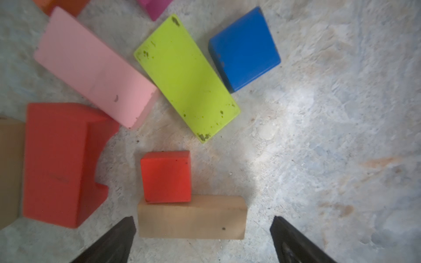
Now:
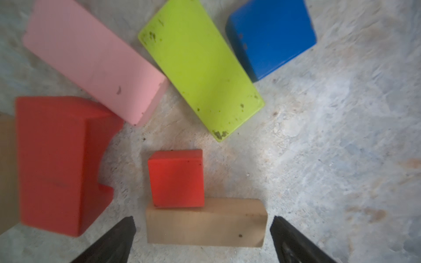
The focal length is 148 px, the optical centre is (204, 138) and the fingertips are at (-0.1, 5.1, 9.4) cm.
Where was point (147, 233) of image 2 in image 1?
[139, 228]
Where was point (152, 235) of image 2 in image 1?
[143, 229]
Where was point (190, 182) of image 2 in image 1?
[178, 178]
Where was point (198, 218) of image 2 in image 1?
[185, 212]
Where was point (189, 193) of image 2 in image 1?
[177, 189]
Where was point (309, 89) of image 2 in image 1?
[280, 99]
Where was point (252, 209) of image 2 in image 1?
[233, 203]
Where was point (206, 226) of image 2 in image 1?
[193, 220]
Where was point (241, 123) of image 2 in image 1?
[222, 127]
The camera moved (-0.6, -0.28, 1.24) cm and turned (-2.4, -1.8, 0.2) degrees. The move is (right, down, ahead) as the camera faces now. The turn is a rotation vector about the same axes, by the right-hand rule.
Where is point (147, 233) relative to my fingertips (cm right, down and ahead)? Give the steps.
Same point in image 1: (139, 228)
Lens distortion: small
Corrected for the turn = (139, 228) rotated by (2.4, 1.8, -0.2) degrees = (146, 219)
Parallax in y = 219 - 233 = -14 px
Pixels from centre = 219 - 138 = 81 px
Depth = (focal length · move down - pixels from centre · move ahead) / parallax = (148 · (-0.28) - 81 · 1.24) / (-14) = (-41.44 - 100.44) / (-14) = -141.88 / (-14) = 10.1 cm
Right of the camera ≈ -3.9 cm
Down from the camera ≈ 6.0 cm
From the fingertips = (right, down, depth) - fingertips = (-3.9, 6.0, 10.1) - (-0.1, 5.1, 9.4) = (-3.8, 0.9, 0.7) cm
Would the fingertips close on that exact spot? maybe
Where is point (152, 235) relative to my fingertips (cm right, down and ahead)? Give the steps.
Same point in image 1: (143, 229)
Lens distortion: small
Corrected for the turn = (143, 229) rotated by (2.4, 1.8, -0.2) degrees = (150, 220)
Parallax in y = 220 - 235 = -15 px
Pixels from centre = 220 - 138 = 82 px
Depth = (focal length · move down - pixels from centre · move ahead) / parallax = (148 · (-0.28) - 82 · 1.24) / (-15) = (-41.44 - 101.68) / (-15) = -143.12 / (-15) = 9.5 cm
Right of the camera ≈ -3.4 cm
Down from the camera ≈ 5.8 cm
From the fingertips = (right, down, depth) - fingertips = (-3.4, 5.8, 9.5) - (-0.1, 5.1, 9.4) = (-3.3, 0.7, 0.1) cm
Would the fingertips close on that exact spot? maybe
